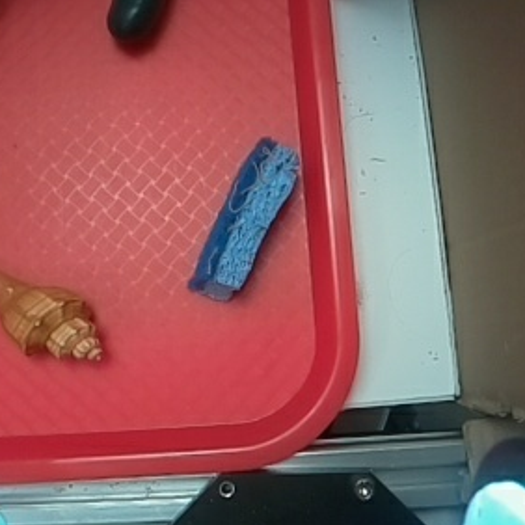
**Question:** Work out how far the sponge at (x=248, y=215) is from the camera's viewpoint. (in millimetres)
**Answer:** 297 millimetres

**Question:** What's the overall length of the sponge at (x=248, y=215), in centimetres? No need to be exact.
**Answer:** 8 centimetres

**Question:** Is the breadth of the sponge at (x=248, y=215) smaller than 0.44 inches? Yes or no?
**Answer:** no

